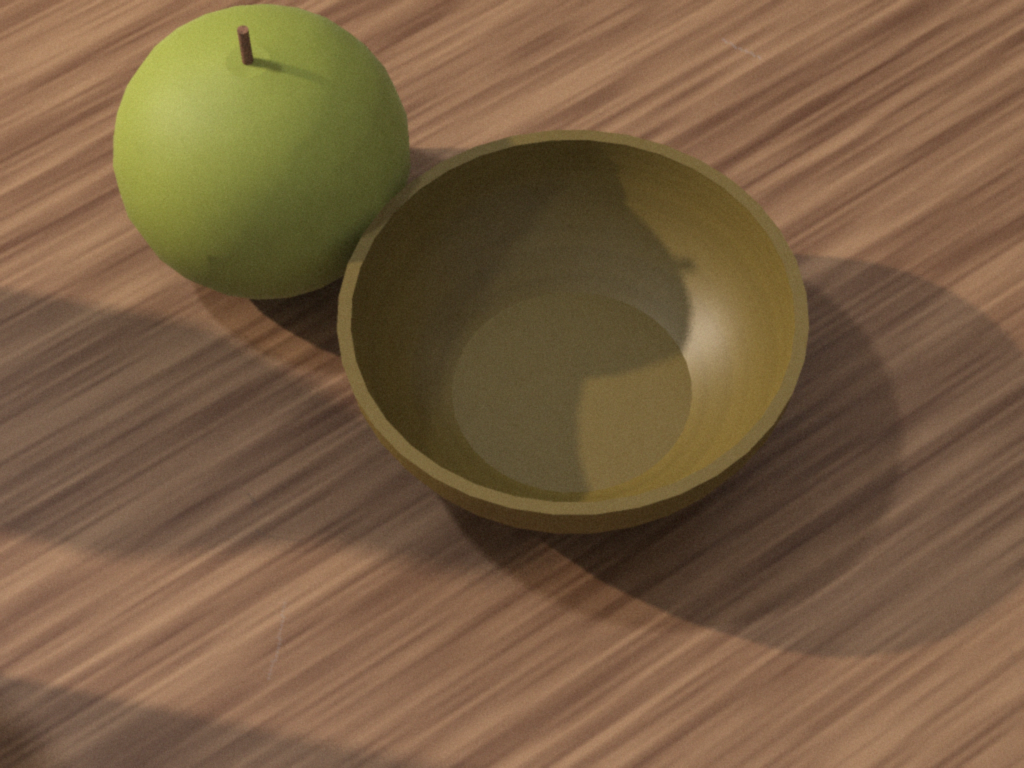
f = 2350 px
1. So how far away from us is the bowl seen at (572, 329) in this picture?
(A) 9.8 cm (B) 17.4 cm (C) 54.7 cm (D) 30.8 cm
C
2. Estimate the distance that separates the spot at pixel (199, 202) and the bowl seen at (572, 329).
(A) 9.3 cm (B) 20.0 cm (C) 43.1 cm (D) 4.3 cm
A
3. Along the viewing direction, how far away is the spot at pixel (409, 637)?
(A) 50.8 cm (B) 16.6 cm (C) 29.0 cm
A
